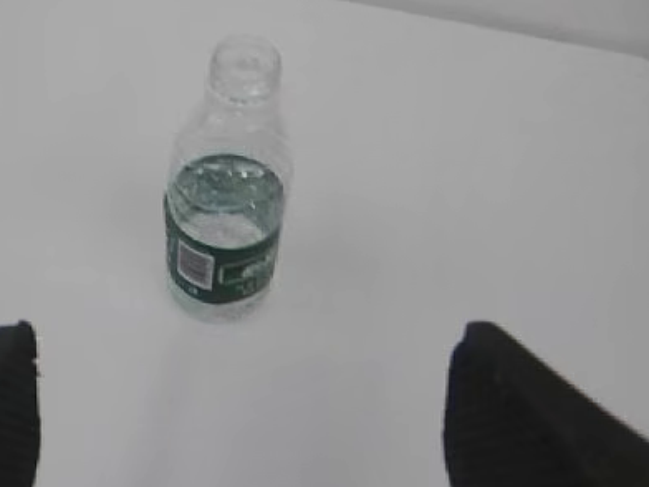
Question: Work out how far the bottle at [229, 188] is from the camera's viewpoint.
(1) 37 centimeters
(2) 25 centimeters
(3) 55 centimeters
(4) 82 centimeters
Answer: 1

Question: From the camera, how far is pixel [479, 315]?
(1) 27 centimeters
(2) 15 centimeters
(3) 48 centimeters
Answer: 3

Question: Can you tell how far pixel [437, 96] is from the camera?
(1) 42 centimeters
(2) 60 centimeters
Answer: 2

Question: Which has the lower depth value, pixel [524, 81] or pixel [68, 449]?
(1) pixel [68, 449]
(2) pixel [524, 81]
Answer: 1

